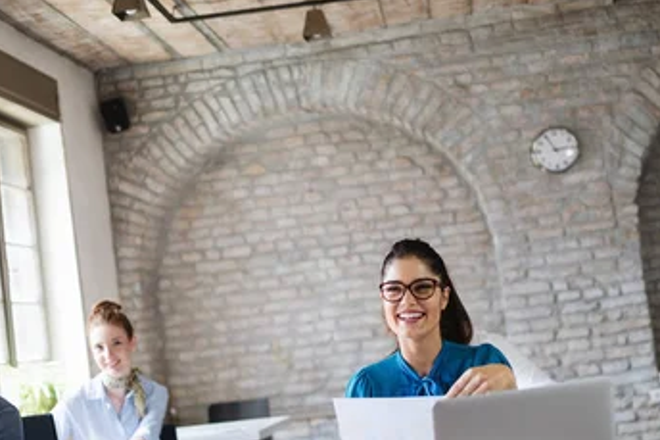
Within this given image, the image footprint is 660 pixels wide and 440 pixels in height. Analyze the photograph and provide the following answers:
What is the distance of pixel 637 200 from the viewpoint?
7690 millimetres

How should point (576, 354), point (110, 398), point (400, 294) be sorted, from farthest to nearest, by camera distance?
point (576, 354), point (110, 398), point (400, 294)

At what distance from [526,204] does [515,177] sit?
205 mm

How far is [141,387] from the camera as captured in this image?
15.3ft

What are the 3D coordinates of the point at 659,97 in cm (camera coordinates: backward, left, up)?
(-737, -228, 85)

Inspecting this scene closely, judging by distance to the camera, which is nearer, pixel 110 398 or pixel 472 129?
pixel 110 398

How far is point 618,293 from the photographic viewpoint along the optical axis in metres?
7.36

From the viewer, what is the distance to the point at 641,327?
7.31 m

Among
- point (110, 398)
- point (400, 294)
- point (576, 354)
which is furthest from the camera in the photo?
point (576, 354)

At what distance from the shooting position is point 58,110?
734 centimetres

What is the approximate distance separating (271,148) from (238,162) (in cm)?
27

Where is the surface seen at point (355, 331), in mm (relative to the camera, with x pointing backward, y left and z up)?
(-7994, -192, -823)

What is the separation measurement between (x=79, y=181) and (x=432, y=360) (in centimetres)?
519

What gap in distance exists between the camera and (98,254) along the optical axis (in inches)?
304

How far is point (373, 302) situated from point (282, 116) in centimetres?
152

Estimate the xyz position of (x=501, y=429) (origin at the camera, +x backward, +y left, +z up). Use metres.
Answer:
(-1.85, -0.30, -0.36)

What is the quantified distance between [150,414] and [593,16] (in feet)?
14.9

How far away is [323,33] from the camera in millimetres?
6783

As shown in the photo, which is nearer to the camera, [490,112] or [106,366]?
[106,366]

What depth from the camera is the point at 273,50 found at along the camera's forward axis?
25.8 feet

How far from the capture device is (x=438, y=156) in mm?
7991

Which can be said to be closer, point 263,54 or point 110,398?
point 110,398

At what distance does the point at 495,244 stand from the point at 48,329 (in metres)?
3.09
